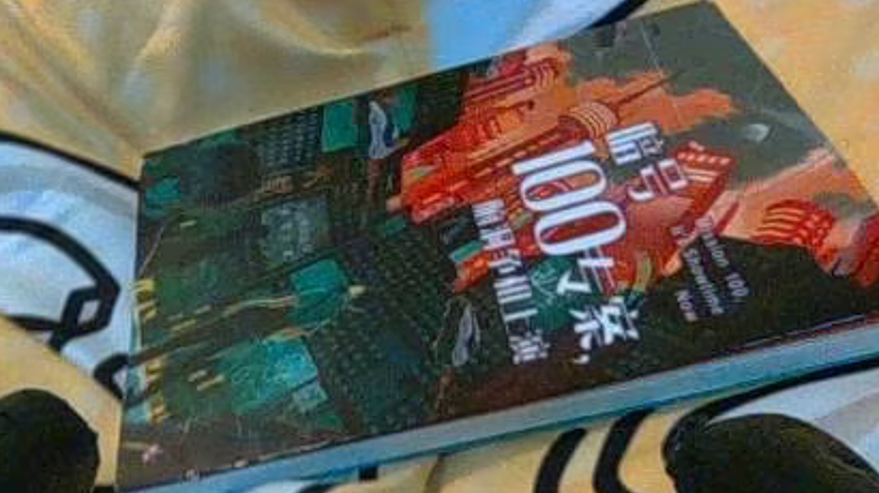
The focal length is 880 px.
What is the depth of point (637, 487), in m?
0.198
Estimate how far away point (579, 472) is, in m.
0.206
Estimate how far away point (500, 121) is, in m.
0.270
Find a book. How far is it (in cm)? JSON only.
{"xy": [597, 223], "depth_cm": 23.2}
